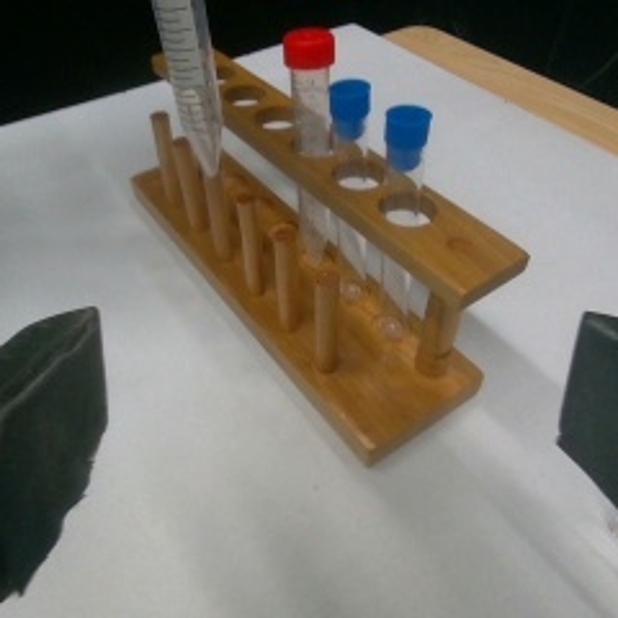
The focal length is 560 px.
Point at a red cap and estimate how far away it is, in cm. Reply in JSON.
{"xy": [307, 42], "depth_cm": 21.9}
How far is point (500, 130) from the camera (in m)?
0.420
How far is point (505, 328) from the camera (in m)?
0.288
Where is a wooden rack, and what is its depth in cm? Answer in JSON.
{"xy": [382, 384], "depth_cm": 24.8}
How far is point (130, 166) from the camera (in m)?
0.402
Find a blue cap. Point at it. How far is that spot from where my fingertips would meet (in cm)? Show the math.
Where the fingertips would meet: at (321, 340), depth ≈ 11.2 cm
Blue cap: at (348, 88), depth ≈ 21.3 cm
Forward = object depth − fingertip depth = 21.3 − 11.2 = 10.1 cm
Right of the fingertips ≈ 1.8 cm
Down from the fingertips ≈ -9.0 cm
Total distance = √(forward² + right² + down²) = √(10.1² + 1.8² + (-9.0)²) = 13.6 cm
